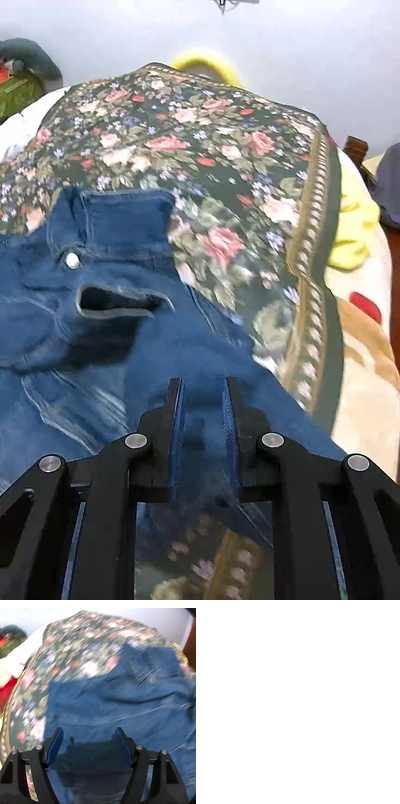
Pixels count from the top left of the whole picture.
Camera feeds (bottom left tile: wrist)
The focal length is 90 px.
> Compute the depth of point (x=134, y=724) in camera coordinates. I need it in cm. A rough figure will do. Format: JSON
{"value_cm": 16}
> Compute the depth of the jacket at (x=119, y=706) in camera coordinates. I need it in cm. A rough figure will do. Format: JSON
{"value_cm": 20}
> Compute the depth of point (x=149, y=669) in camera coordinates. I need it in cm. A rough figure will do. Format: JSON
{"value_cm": 19}
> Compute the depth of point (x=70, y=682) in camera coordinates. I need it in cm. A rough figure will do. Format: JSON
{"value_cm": 22}
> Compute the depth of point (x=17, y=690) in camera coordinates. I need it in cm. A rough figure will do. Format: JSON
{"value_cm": 18}
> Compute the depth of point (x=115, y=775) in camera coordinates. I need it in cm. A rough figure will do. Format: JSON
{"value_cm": 13}
